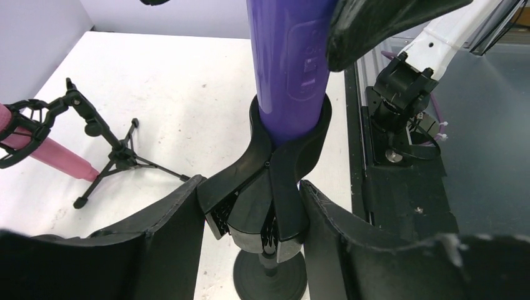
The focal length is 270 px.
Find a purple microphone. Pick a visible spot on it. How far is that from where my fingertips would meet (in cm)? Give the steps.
Where the fingertips would meet: at (254, 184), depth ≈ 14.9 cm
Purple microphone: at (289, 22), depth ≈ 9.0 cm
Ahead = object depth - fingertip depth = 9.0 - 14.9 = -5.9 cm
Right of the fingertips ≈ 1.4 cm
Down from the fingertips ≈ -6.1 cm
Distance = sqrt(ahead^2 + right^2 + down^2) = sqrt((-5.9)^2 + 1.4^2 + (-6.1)^2) = 8.6 cm
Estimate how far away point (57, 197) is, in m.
0.477
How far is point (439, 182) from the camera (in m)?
0.475
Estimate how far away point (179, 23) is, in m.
0.748
